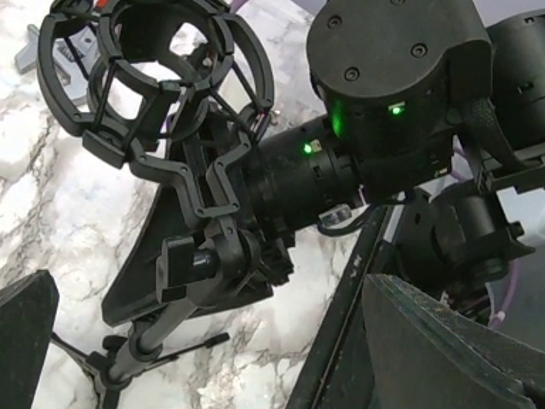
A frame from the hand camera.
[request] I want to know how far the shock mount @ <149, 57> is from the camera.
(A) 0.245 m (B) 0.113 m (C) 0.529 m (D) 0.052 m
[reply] A
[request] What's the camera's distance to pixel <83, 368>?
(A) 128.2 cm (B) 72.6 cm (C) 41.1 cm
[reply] C
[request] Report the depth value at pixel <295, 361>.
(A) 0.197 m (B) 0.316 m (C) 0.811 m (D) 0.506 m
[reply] D
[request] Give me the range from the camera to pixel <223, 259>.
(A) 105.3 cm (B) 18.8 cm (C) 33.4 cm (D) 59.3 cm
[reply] B
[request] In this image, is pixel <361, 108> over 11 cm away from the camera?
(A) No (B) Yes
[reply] B
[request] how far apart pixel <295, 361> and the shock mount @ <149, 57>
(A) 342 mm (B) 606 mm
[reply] A
